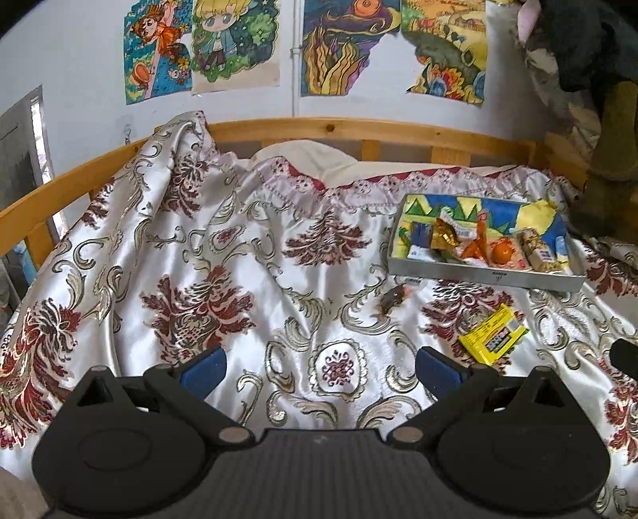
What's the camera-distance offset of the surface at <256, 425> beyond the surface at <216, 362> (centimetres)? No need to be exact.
Something like 12 centimeters.
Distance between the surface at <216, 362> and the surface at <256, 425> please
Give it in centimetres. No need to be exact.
About 15 centimeters, straight-line.
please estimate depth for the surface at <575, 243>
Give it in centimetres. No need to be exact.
I'd estimate 41 centimeters.
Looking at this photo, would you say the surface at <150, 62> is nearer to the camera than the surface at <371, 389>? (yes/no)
No
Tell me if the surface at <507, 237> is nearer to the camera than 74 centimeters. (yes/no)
Yes
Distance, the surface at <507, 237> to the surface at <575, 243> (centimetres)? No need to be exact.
It comes to 16 centimeters.
